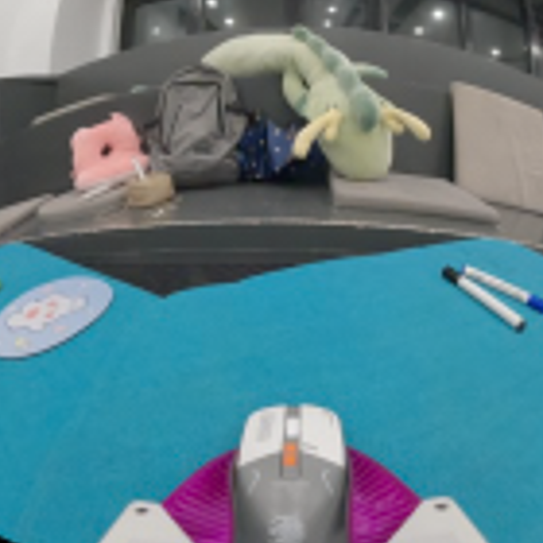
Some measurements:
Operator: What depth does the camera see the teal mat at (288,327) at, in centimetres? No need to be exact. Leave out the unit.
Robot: 34
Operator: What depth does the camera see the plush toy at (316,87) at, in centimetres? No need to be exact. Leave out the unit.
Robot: 93
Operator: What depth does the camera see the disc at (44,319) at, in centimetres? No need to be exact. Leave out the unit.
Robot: 36
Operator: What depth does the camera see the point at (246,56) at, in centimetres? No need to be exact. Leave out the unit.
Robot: 109
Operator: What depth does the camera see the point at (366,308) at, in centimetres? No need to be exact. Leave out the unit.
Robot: 37
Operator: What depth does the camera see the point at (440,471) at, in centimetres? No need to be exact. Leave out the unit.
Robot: 17
